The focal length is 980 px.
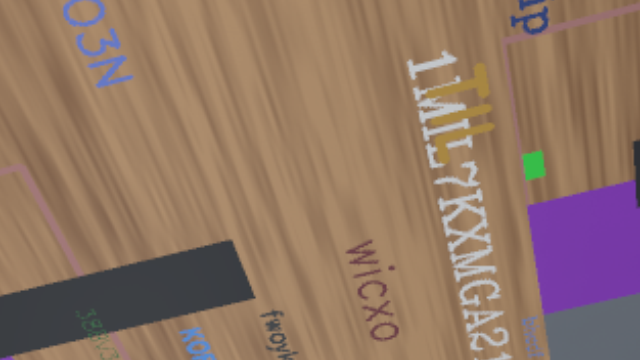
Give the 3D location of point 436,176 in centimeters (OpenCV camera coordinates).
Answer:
(2.9, -0.1, 24.9)

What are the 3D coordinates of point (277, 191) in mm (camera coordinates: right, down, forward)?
(-11, 3, 247)

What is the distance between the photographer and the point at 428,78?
0.230 meters

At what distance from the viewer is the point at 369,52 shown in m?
0.224

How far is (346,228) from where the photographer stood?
25.6cm

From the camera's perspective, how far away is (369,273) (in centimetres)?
26.7

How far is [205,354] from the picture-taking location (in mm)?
281

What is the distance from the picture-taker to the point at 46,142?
23.1 cm

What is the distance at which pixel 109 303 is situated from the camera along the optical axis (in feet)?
0.871

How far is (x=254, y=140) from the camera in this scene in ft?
0.776

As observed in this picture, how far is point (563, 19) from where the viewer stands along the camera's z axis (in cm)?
22.4
